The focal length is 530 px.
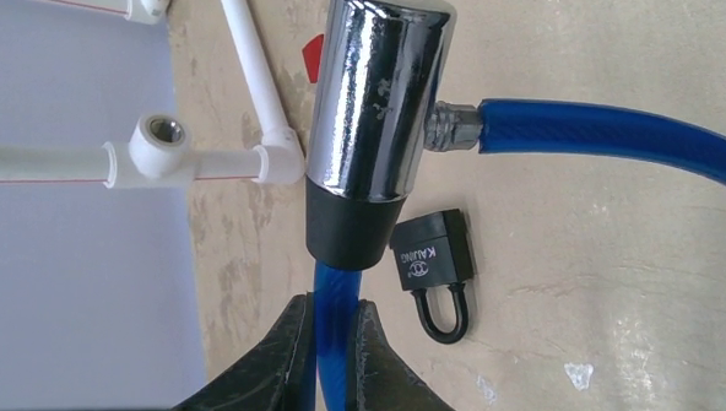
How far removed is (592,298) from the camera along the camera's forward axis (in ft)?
0.955

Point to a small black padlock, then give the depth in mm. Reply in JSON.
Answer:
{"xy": [432, 259], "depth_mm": 347}

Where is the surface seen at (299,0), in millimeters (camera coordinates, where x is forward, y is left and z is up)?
(496, 59, 190)

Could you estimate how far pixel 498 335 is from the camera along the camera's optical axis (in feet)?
1.110

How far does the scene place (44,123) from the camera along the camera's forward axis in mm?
642

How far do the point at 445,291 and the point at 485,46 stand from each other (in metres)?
0.165

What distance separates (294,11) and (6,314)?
1.511 feet

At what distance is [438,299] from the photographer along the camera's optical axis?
37.1cm

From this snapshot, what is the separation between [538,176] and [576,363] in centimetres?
11.1

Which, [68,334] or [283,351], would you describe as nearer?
[283,351]

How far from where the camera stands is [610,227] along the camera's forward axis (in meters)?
0.284

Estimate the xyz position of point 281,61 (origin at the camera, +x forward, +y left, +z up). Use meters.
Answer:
(0.523, 0.080, 0.140)

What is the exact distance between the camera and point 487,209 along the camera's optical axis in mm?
344

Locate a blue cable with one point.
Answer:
(695, 165)

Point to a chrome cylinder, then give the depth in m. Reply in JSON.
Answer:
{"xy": [374, 98], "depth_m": 0.098}

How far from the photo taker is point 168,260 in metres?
0.714

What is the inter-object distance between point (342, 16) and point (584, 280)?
0.816ft

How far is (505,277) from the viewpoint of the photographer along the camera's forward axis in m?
0.333

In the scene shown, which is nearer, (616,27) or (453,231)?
(616,27)

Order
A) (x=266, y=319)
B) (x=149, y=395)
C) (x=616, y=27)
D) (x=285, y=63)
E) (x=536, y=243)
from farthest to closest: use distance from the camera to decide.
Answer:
(x=149, y=395), (x=266, y=319), (x=285, y=63), (x=536, y=243), (x=616, y=27)
